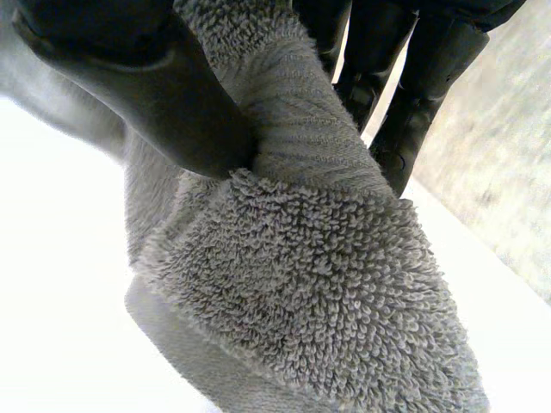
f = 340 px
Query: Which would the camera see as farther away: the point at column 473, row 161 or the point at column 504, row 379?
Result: point at column 473, row 161
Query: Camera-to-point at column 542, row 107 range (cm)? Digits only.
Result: 55.0
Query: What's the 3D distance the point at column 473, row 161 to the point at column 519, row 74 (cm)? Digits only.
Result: 15.9
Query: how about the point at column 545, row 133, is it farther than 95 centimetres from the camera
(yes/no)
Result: No.
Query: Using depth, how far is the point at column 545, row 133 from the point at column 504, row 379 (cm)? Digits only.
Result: 39.3
